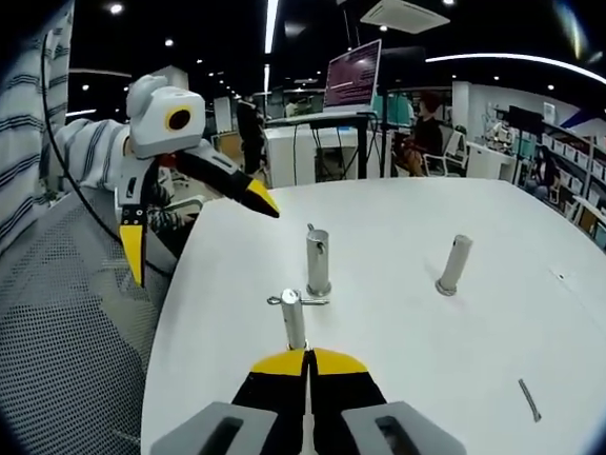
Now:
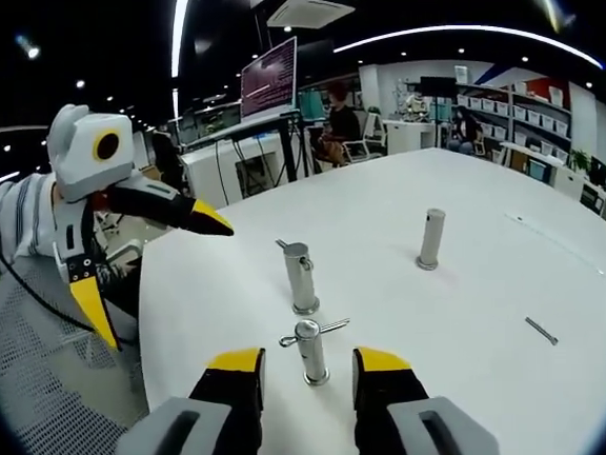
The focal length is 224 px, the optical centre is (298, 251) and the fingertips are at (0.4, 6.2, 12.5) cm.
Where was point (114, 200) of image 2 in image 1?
[180, 163]
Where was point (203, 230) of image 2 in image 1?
[253, 206]
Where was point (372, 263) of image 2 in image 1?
[394, 272]
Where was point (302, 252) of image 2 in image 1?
[322, 238]
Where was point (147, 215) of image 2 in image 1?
[208, 182]
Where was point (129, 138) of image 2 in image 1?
[202, 115]
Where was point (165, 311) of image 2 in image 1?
[203, 262]
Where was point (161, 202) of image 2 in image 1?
[222, 174]
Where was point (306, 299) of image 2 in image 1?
[319, 281]
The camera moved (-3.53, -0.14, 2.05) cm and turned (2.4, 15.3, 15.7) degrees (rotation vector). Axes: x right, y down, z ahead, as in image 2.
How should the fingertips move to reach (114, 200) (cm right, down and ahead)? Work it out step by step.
In image 1: (180, 163)
Lens distortion: too large to triangulate
Depth by eye ≈ 15.8 cm
Right of the camera ≈ -17.9 cm
Down from the camera ≈ -5.0 cm
Offset = (right, down, depth) - fingertips = (-17.9, -5.0, 15.8) - (0.4, 6.2, 12.5) = (-18.3, -11.2, 3.3) cm
Would closing now pinch that exact spot? no
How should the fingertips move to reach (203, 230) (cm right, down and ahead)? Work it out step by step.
In image 1: (253, 206)
Lens distortion: too large to triangulate
Depth by eye ≈ 19.9 cm
Right of the camera ≈ -9.0 cm
Down from the camera ≈ -2.0 cm
Offset = (right, down, depth) - fingertips = (-9.0, -2.0, 19.9) - (0.4, 6.2, 12.5) = (-9.4, -8.2, 7.4) cm
Would closing now pinch that exact spot? no
